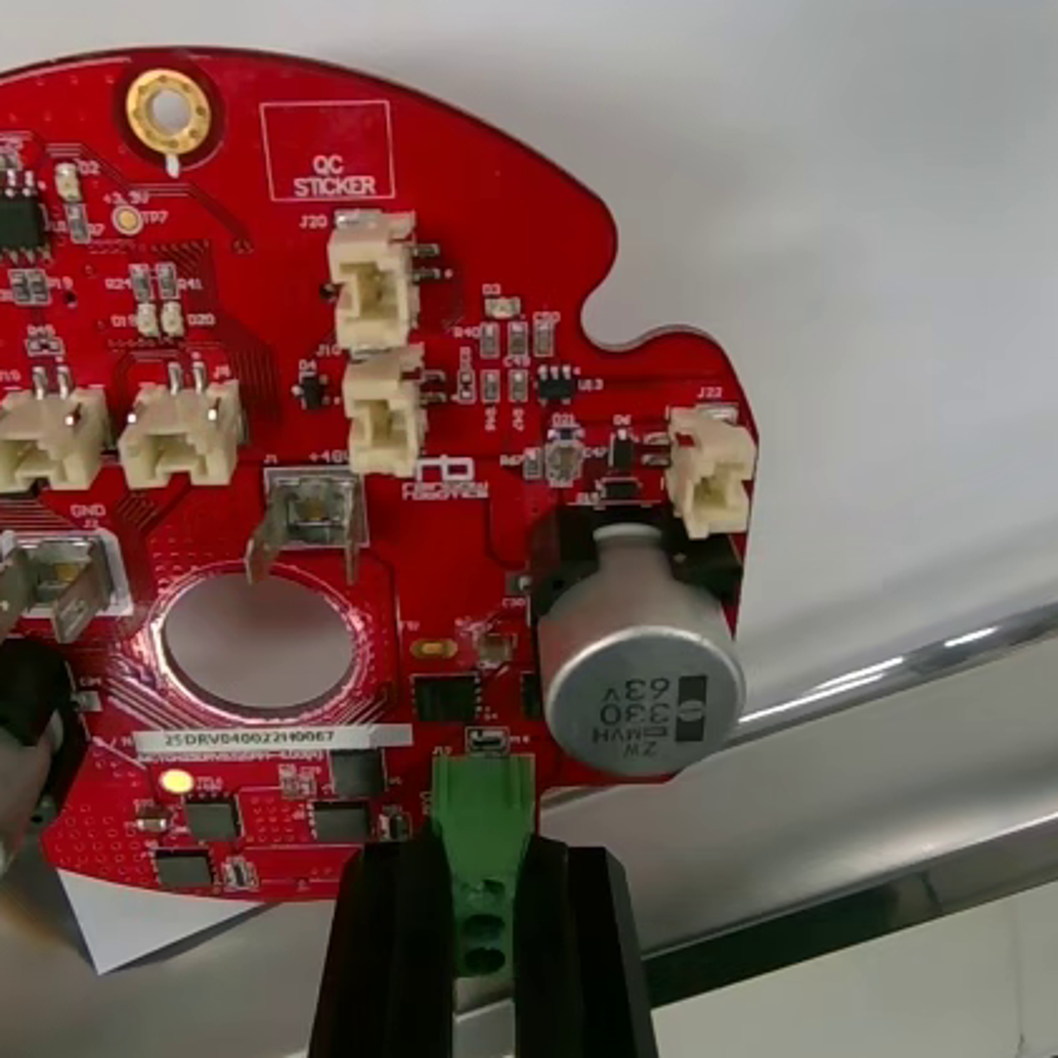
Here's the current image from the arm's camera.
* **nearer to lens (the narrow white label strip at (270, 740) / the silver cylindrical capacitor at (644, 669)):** silver cylindrical capacitor
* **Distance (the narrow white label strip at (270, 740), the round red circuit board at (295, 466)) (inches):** 1.4
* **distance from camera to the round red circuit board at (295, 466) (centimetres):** 9.8
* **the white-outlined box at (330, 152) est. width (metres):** 0.011
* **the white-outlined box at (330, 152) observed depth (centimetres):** 8.6
